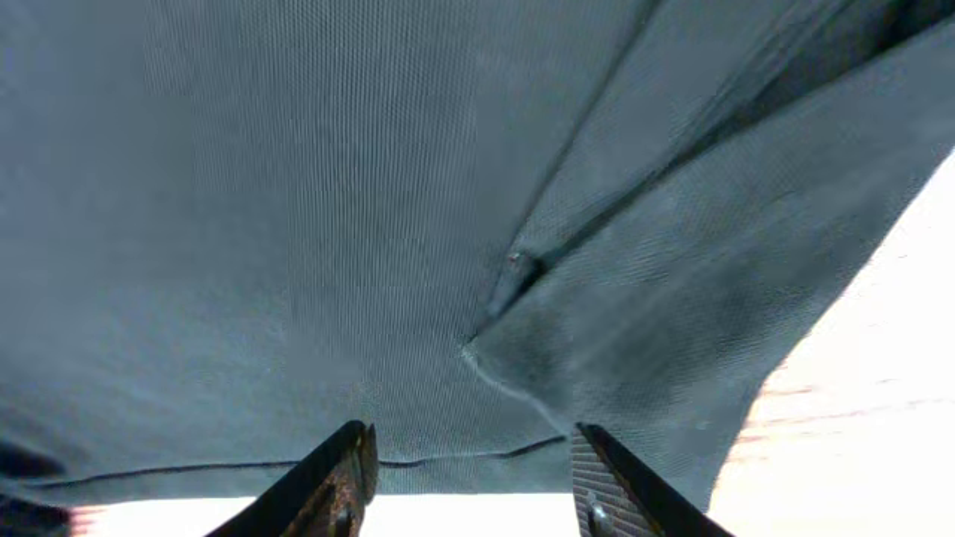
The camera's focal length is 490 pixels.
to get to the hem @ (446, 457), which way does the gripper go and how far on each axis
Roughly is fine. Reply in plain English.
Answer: You'd move 8 millimetres left, 45 millimetres down and 40 millimetres forward.
